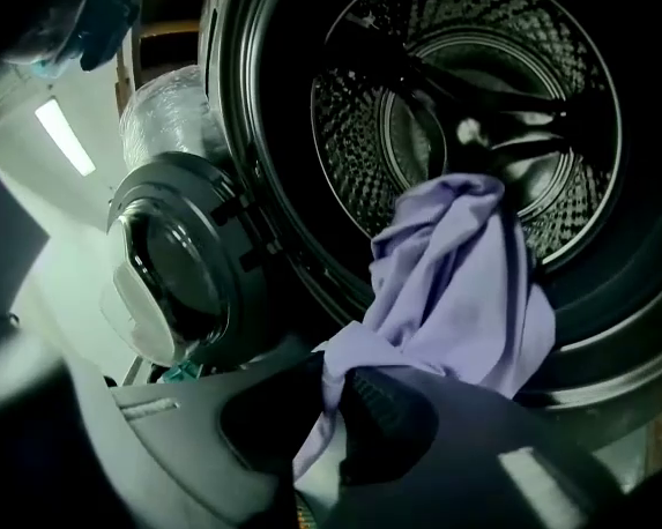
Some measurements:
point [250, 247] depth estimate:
0.250 metres
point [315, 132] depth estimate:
0.224 metres
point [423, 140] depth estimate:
0.388 metres
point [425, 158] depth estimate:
0.414 metres
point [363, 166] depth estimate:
0.439 metres
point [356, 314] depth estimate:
0.254 metres
